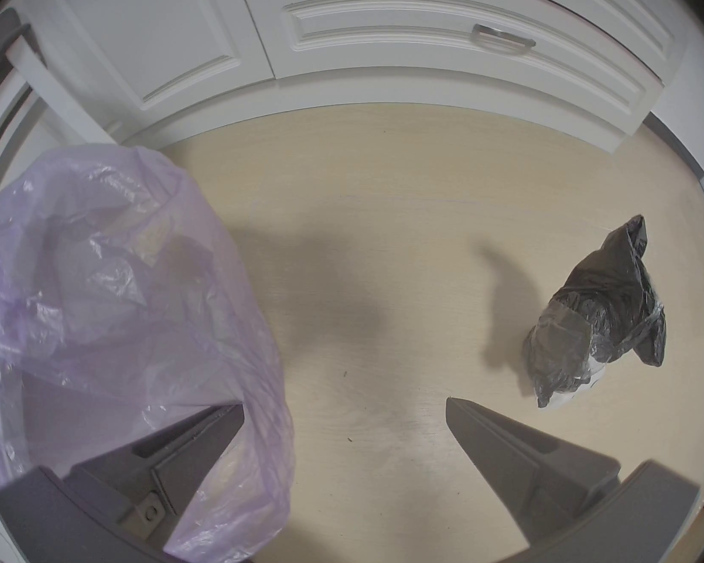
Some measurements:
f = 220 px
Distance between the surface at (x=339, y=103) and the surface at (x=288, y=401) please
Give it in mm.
about 532 millimetres
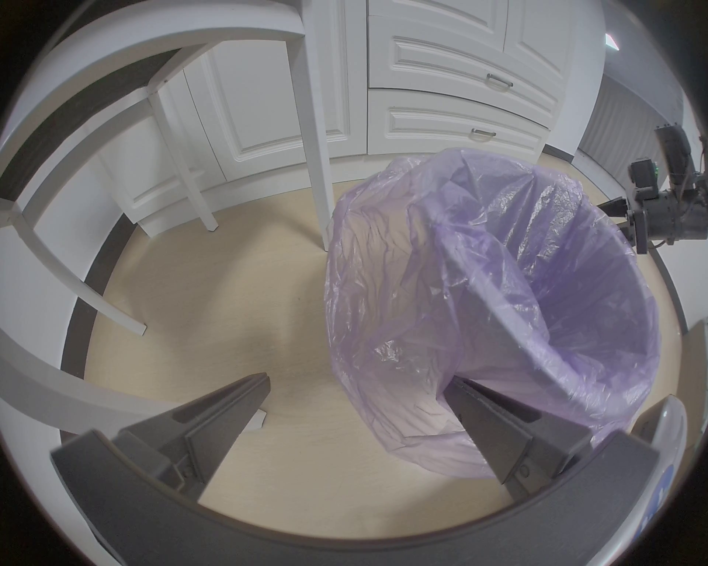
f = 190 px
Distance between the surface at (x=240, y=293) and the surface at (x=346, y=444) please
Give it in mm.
about 319 millimetres
